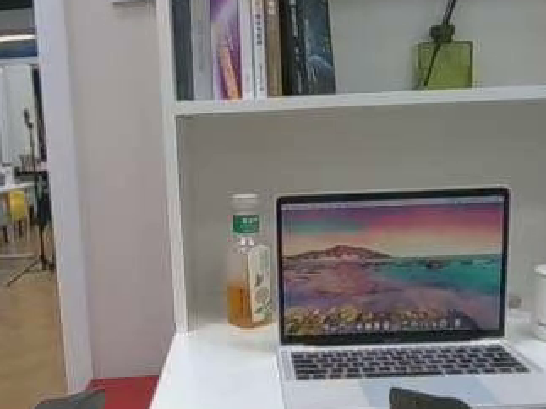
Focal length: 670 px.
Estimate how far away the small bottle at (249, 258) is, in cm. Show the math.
Physical size ≈ 19.9 cm
Edges: (249, 195), (249, 327)
Size in the image = 327 - 195 = 132 px
Distance = focal length · physical size / size in the image = 670 · 19.9 / 132 = 101.0 cm
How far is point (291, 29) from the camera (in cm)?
97.5
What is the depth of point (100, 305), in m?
1.264
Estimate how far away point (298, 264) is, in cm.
86.7
